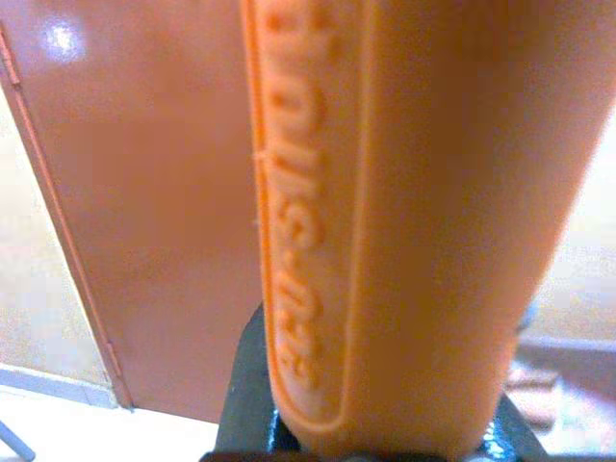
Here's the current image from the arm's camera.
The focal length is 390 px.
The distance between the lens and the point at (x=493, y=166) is 44 mm.
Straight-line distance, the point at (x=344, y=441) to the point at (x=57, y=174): 912 mm.
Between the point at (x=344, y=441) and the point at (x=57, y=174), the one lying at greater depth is the point at (x=57, y=174).
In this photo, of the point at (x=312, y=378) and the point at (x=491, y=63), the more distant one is the point at (x=312, y=378).
